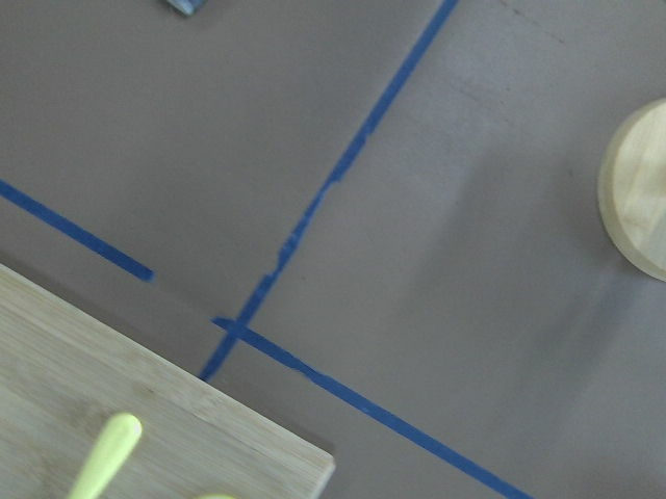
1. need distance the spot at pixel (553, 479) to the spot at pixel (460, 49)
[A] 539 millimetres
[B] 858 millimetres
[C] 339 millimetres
C
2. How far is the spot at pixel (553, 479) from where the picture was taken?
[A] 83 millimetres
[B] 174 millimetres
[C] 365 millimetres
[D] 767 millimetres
C
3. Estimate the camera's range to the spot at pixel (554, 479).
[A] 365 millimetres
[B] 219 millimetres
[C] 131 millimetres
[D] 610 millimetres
A
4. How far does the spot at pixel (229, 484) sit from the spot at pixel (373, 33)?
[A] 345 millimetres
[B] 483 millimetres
A
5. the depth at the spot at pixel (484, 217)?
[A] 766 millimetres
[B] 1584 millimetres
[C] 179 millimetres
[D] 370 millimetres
D
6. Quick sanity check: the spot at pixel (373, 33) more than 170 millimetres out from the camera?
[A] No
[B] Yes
B
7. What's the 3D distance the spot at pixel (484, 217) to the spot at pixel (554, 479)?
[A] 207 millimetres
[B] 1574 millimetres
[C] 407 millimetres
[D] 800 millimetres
A
